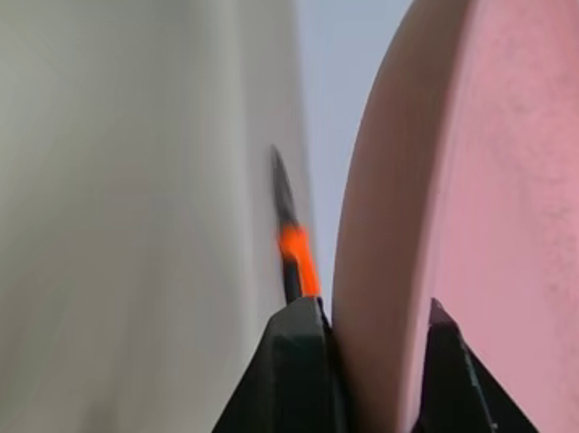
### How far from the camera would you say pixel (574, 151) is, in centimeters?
About 20 cm

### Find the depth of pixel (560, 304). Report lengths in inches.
About 8 in

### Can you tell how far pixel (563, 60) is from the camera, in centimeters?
About 18 cm

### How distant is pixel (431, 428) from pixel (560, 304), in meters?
About 0.16 m

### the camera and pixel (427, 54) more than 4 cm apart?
Yes

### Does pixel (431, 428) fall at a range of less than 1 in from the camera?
No

